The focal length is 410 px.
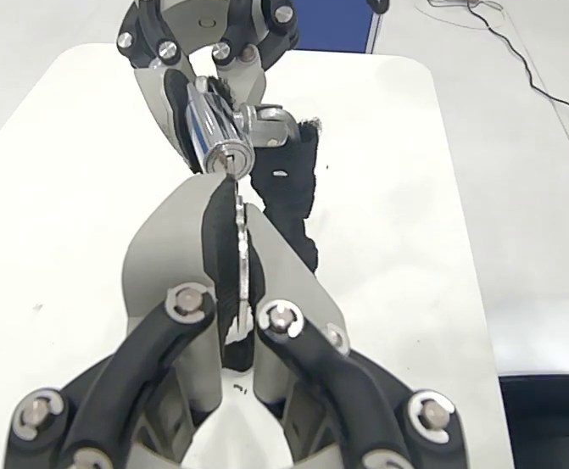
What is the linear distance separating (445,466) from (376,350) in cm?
30.5

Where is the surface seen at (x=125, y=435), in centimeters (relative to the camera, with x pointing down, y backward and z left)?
(3.4, -6.7, 2.7)

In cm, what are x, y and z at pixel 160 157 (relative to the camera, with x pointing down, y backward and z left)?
(-9.7, -49.3, 15.5)

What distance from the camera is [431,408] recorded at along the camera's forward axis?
3.12 inches

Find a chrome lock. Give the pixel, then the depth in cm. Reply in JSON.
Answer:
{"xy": [212, 130], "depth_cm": 14.7}

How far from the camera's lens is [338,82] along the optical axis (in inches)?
23.01

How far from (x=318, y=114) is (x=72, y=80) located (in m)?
0.383

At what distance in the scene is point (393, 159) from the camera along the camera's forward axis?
0.500m

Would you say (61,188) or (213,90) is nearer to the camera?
(213,90)

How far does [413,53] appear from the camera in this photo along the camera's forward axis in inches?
68.92

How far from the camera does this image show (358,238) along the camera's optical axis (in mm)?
431

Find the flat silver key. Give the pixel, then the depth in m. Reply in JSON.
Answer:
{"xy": [243, 251], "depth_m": 0.109}

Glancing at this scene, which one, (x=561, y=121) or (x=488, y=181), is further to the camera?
(x=561, y=121)

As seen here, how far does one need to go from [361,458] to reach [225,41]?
16.1 centimetres

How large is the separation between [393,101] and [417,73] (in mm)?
82

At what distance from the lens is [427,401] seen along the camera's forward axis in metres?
0.080

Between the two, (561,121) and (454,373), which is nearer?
(454,373)

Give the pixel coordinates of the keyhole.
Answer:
(230, 166)

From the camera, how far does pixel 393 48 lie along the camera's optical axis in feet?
5.840

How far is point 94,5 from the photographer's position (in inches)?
76.58
